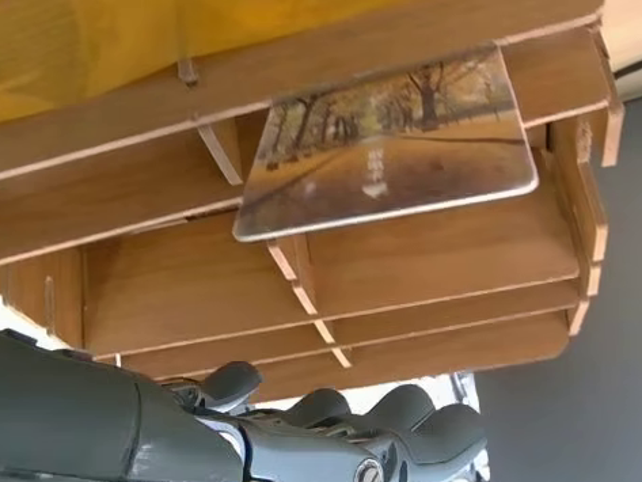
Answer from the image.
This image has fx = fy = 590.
Can you tell me whether the surface at (2,135) or the room key card at (386,145) is closer to the camera?
The room key card at (386,145)
